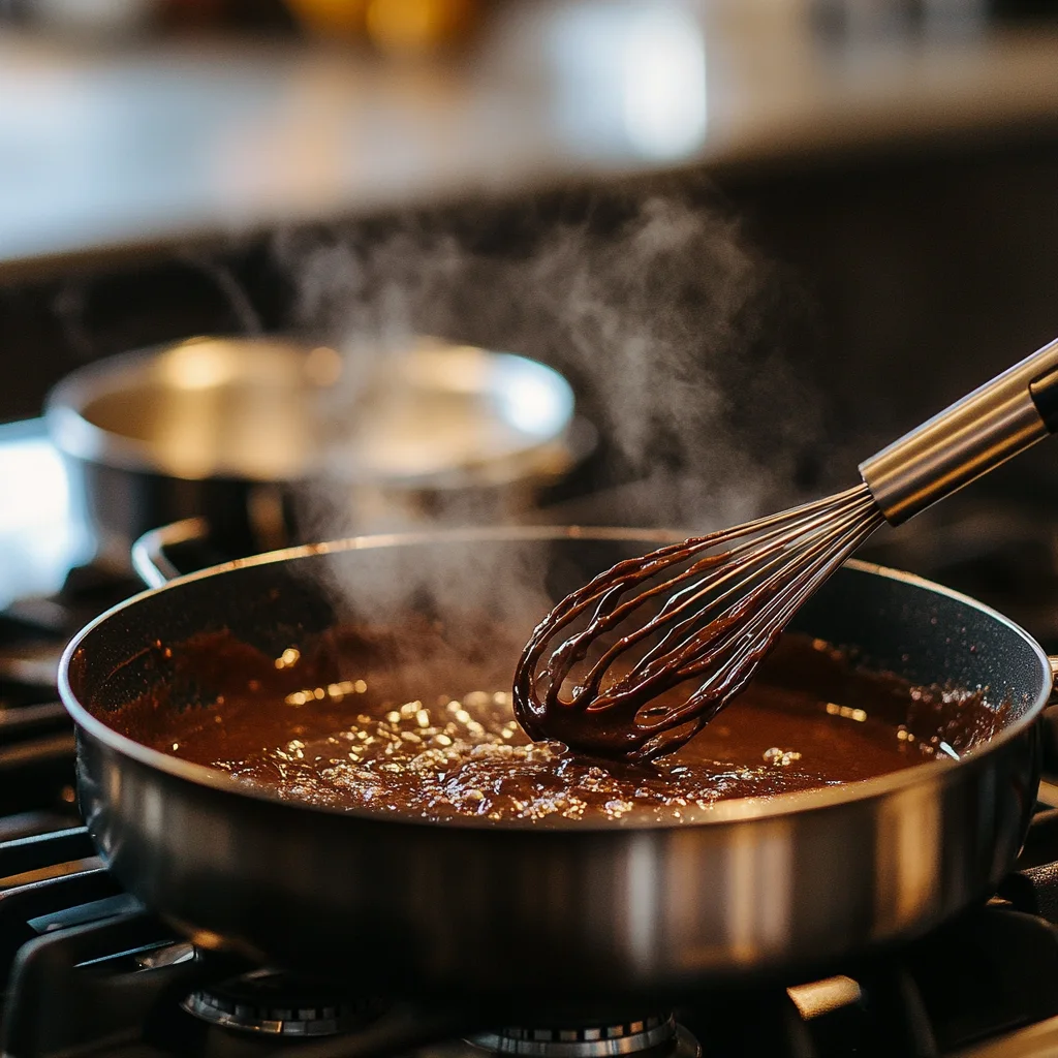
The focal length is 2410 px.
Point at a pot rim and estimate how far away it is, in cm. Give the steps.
Position in the image: (473, 822)
Edge pixels: (58, 674), (1028, 725)
Size in pixels = √((1028 − 58)² + (725 − 674)²) = 971 px
Real size ≈ 26.9 cm
Distance = focal length × real size / size in pixels = 2410 × 26.9 / 971 = 66.8 cm
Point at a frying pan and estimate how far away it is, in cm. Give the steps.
Position in the image: (541, 869)
Edge pixels: (83, 787), (1030, 809)
Size in pixels = √((1030 − 83)² + (809 − 787)²) = 947 px
Real size ≈ 25.8 cm
Distance = focal length × real size / size in pixels = 2410 × 25.8 / 947 = 65.7 cm
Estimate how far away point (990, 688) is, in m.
0.820
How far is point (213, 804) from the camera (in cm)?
65.2
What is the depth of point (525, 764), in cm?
79.9
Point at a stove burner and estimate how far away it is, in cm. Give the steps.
Position in the image: (278, 1006)
Edge pixels: (185, 1000), (373, 1013)
Size in pixels = √((373 − 185)² + (1013 − 1000)²) = 188 px
Real size ≈ 5.4 cm
Distance = focal length × real size / size in pixels = 2410 × 5.4 / 188 = 69.2 cm
